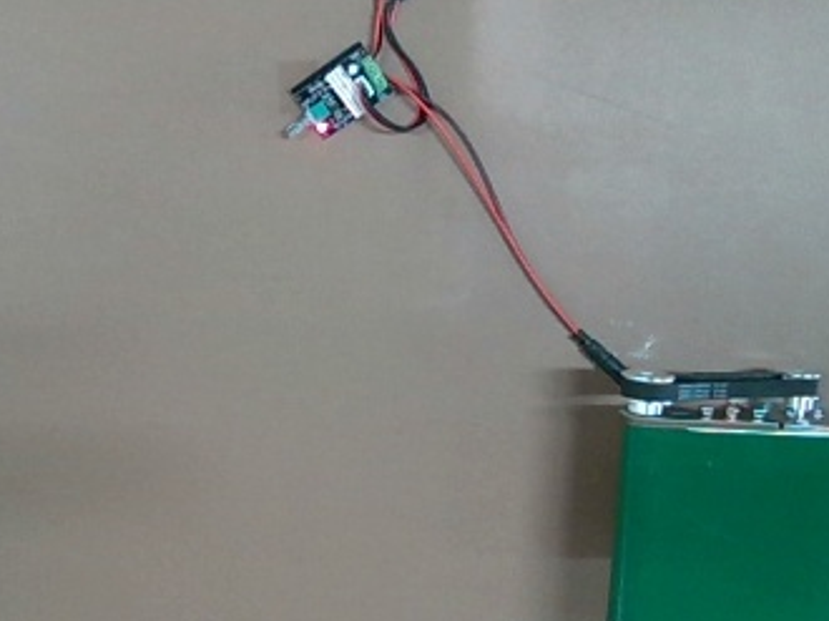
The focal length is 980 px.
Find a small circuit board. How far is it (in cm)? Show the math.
Position in the image: (335, 96)
Edge pixels: (284, 133), (378, 66)
Apparent size = sqrt((378 - 284)^2 + (133 - 66)^2) = 115 px
Physical size ≈ 6.6 cm
Distance from the camera = focal length * physical size / apparent size = 980 * 6.6 / 115 = 56.2 cm
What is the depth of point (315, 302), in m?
0.58
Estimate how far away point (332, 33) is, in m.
0.56
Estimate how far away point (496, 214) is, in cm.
57.5
